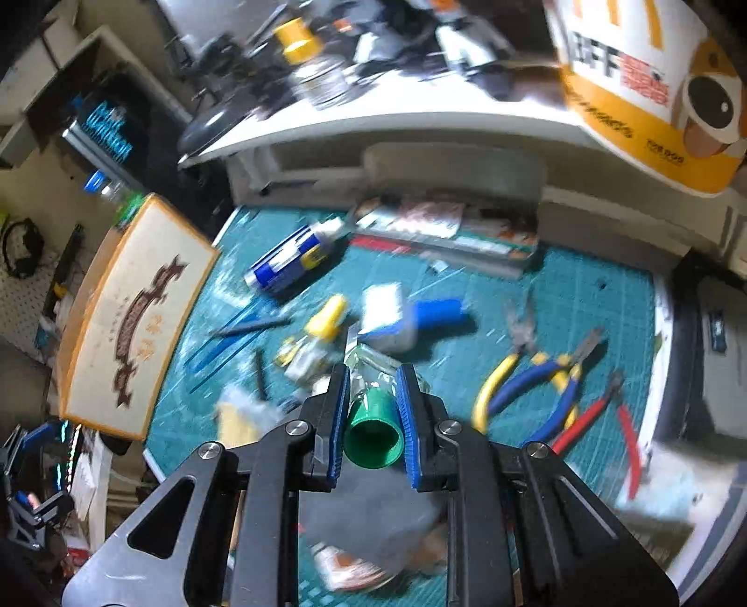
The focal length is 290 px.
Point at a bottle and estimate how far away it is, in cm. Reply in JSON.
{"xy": [307, 247], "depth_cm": 29.1}
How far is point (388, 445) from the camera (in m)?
0.103
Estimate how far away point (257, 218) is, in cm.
42.2
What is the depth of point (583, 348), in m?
0.173
